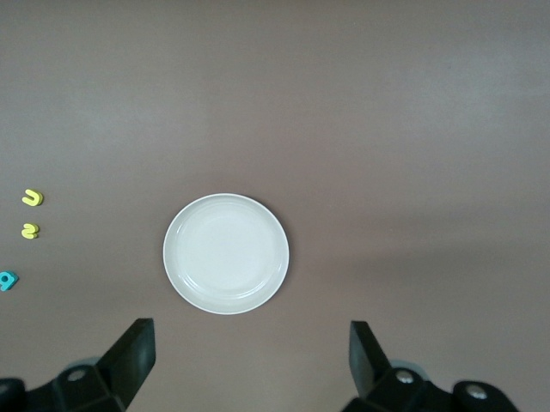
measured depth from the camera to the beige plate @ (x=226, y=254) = 54.2 cm
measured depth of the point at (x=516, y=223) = 54.0 cm
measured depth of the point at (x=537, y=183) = 53.0 cm
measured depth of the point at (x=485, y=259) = 54.8 cm
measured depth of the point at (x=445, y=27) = 49.5 cm
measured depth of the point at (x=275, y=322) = 56.5 cm
